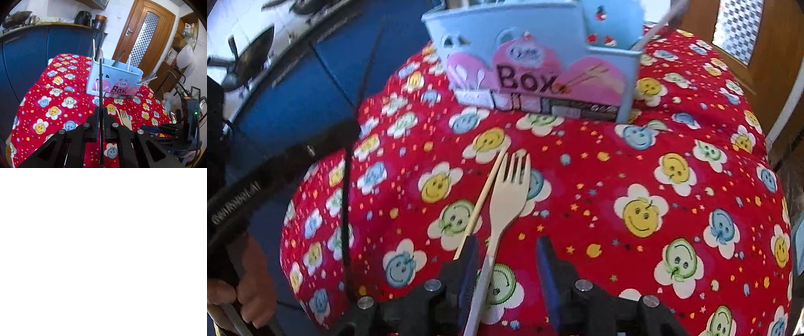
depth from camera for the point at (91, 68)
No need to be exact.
It's 9 in away.

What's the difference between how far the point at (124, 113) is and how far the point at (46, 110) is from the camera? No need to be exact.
Something like 3 in.

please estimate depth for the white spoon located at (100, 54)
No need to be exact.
9 in.

